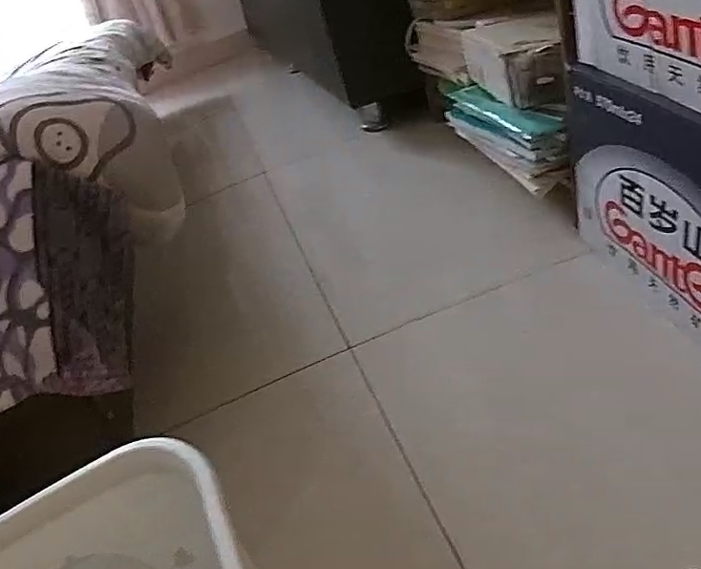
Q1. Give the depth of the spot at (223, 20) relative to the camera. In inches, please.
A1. 88.1 inches

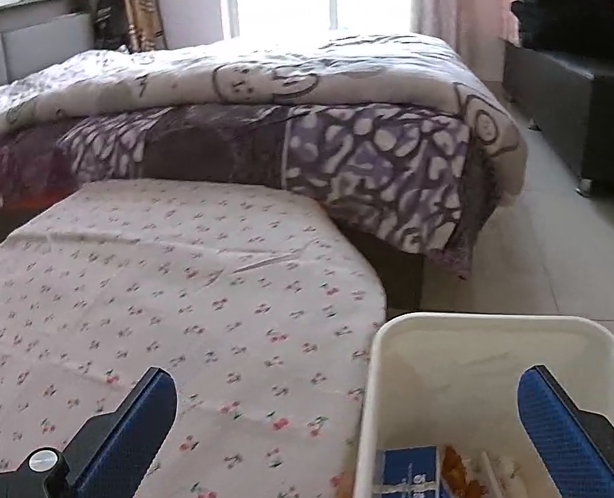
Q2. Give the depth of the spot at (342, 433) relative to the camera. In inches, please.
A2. 10.4 inches

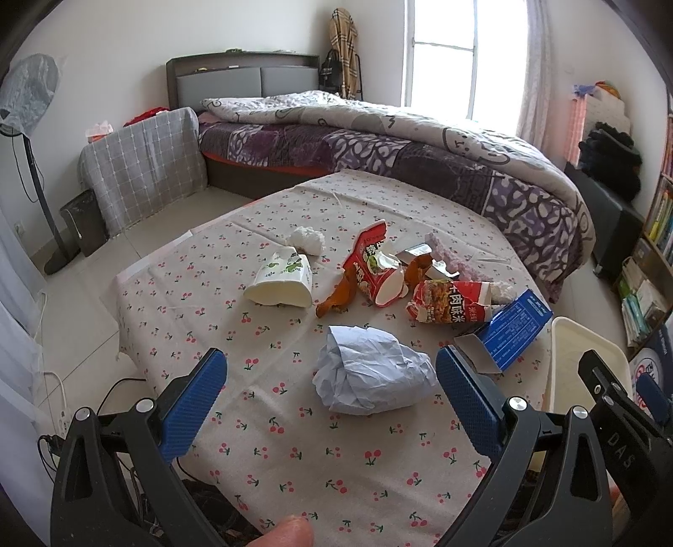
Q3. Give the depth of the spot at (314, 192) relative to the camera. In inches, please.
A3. 22.2 inches

